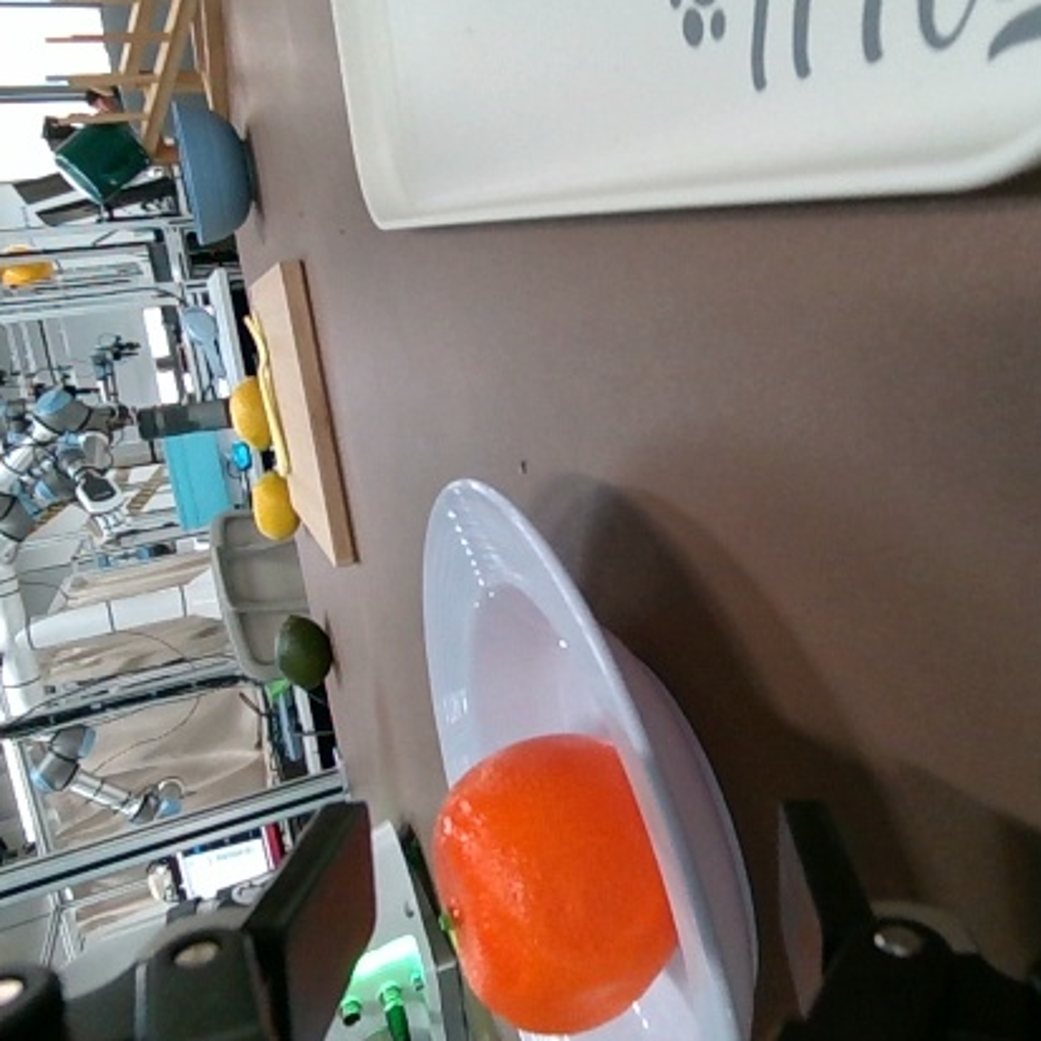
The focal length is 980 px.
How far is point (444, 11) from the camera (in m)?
0.30
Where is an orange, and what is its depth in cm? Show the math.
Position in the image: (555, 880)
Edge pixels: (507, 747), (597, 1028)
Span in pixels = √((597 − 507)² + (1028 − 747)²) = 295 px
True span ≈ 6.8 cm
Depth = focal length × true span / span in pixels = 980 × 6.8 / 295 = 22.6 cm
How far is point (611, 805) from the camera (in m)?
0.22
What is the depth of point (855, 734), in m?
0.18
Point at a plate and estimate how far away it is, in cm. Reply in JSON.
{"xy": [580, 626], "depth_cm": 19.2}
